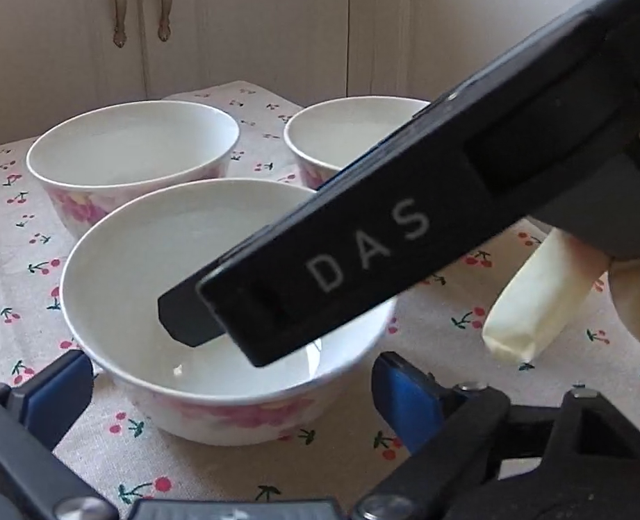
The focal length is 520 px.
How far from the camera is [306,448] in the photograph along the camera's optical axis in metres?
0.168

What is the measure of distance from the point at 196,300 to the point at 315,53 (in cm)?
78.1

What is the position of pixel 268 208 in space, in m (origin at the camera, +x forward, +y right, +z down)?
(0.203, -0.020, -0.020)

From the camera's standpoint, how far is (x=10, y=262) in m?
0.241

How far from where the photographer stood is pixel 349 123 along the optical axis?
296mm

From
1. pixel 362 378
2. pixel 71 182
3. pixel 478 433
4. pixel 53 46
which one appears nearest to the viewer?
pixel 478 433

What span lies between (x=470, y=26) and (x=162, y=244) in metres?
0.631

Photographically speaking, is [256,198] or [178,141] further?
[178,141]

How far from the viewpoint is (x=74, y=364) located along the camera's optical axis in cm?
12.4

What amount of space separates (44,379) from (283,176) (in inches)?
9.16

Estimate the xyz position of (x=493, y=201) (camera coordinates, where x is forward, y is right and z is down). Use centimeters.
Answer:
(6.8, 2.4, -0.8)

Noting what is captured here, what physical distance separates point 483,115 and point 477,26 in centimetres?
69.0

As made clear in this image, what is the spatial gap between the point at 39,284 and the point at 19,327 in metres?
0.033

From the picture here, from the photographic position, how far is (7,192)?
0.990ft

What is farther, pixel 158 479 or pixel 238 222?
pixel 238 222

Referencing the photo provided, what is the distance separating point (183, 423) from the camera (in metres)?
0.140

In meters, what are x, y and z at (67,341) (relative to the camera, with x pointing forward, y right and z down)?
(0.202, -0.107, 0.036)

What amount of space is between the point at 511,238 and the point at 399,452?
0.500 ft

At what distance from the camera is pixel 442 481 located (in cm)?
7.3

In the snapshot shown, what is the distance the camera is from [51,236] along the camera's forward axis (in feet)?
0.867

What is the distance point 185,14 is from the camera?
2.106ft

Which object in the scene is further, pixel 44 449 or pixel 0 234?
pixel 0 234

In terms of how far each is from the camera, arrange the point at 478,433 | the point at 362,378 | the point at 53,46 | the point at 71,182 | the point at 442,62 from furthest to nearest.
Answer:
1. the point at 442,62
2. the point at 53,46
3. the point at 71,182
4. the point at 362,378
5. the point at 478,433
